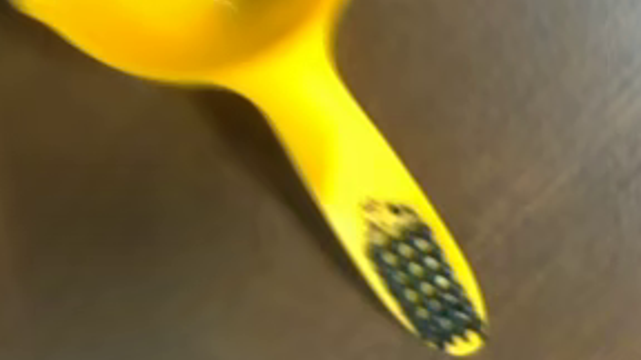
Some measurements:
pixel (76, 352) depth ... 19.0 centimetres
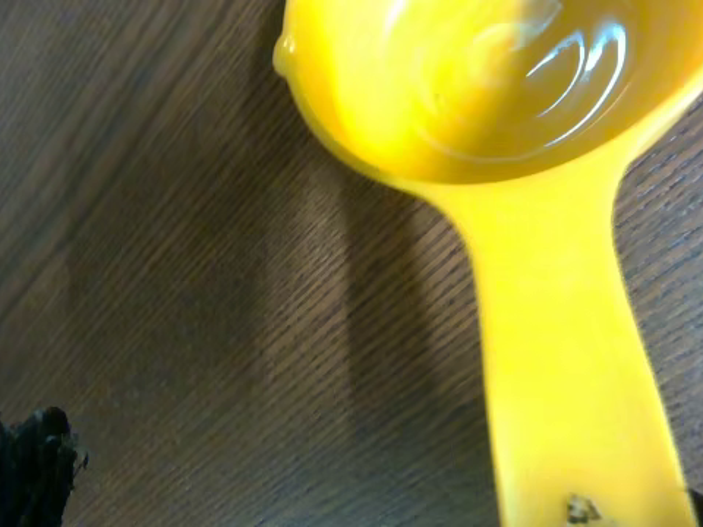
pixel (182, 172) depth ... 12.5 centimetres
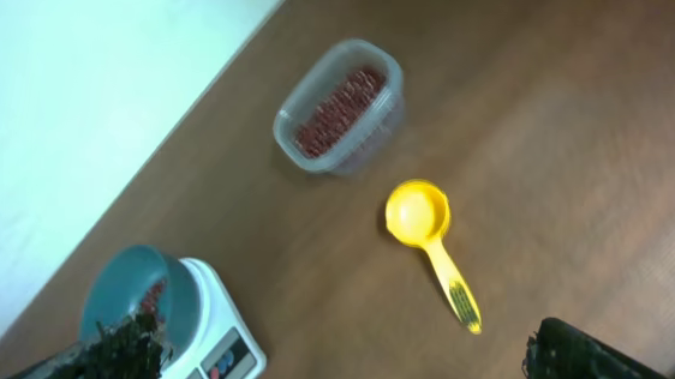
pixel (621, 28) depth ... 38.8 centimetres
